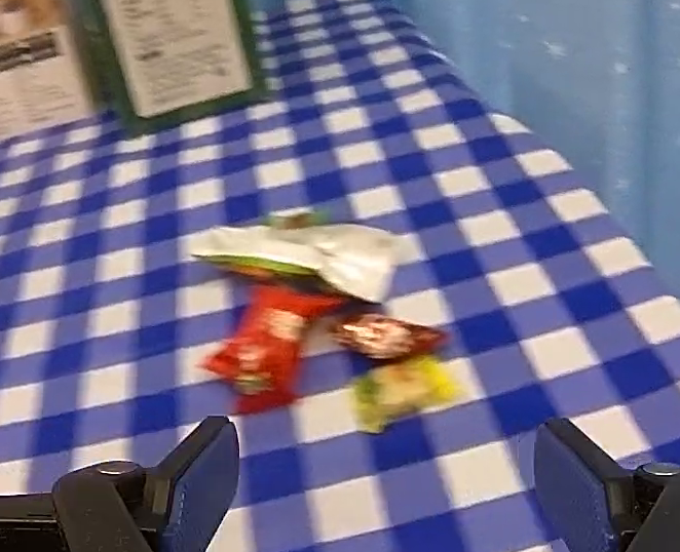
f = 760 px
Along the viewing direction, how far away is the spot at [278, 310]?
38.2 cm
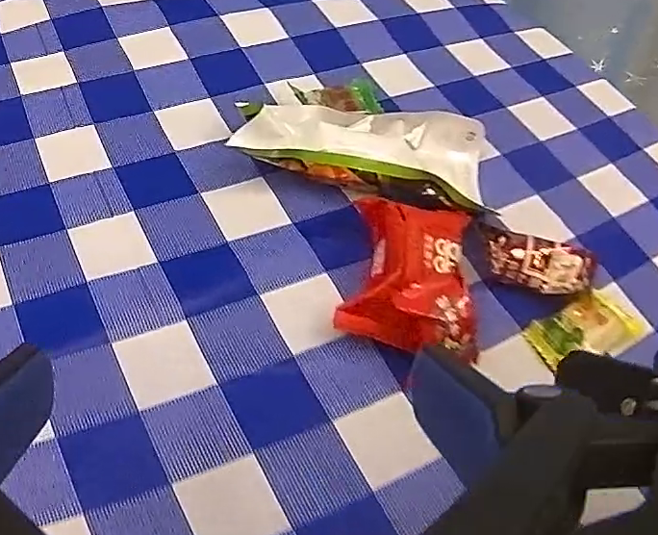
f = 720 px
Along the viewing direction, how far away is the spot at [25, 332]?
23.2 cm
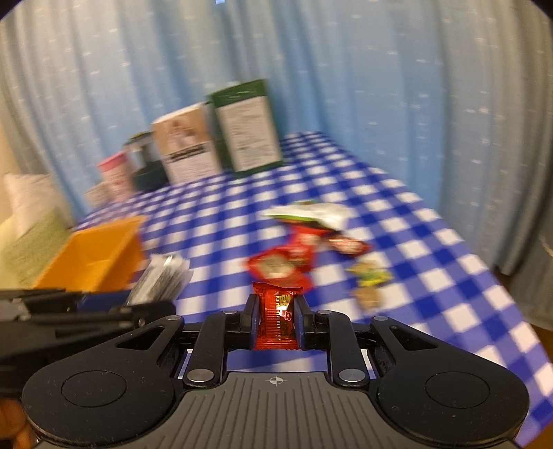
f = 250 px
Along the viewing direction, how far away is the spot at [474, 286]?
21.6 cm
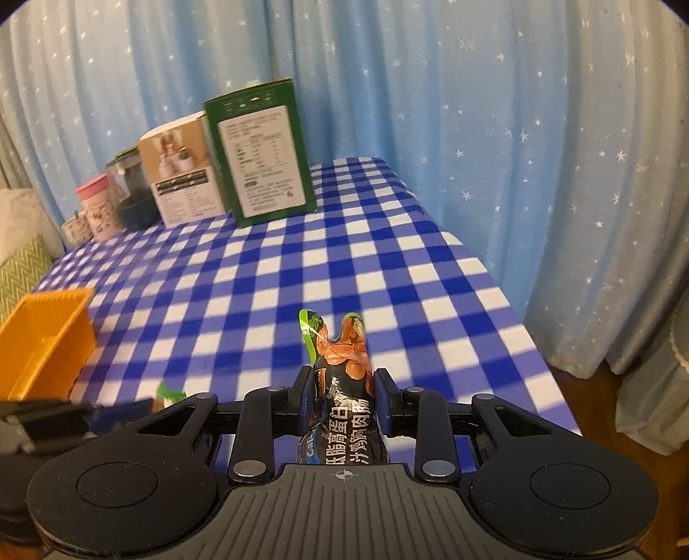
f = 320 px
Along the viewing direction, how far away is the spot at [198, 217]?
53.8 cm
